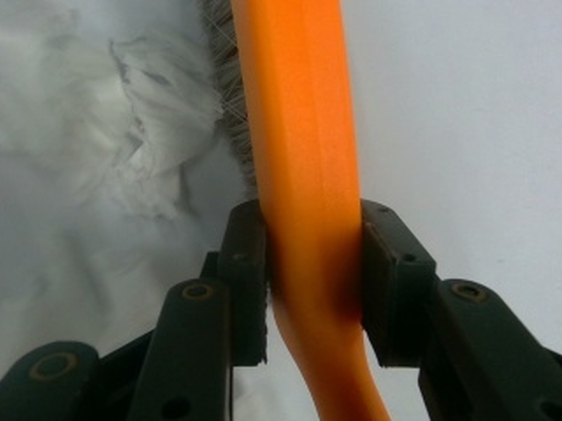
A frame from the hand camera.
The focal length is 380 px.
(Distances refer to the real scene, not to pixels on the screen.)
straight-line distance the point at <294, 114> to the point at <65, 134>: 9 cm
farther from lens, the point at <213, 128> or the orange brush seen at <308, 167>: the point at <213, 128>
